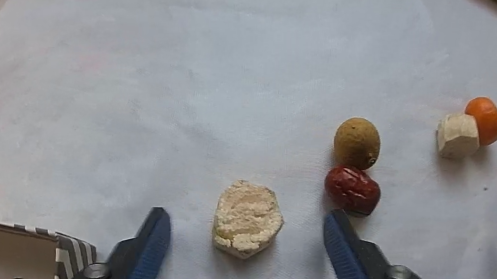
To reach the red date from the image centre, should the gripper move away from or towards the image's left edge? away from
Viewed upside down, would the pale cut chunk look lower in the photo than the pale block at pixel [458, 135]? no
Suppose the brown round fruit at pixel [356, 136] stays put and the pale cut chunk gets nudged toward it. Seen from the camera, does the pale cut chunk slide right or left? right
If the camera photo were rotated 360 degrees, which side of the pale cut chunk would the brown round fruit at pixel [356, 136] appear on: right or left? right
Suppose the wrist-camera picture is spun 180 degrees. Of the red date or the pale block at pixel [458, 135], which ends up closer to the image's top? the red date
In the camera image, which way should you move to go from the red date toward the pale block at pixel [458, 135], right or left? right
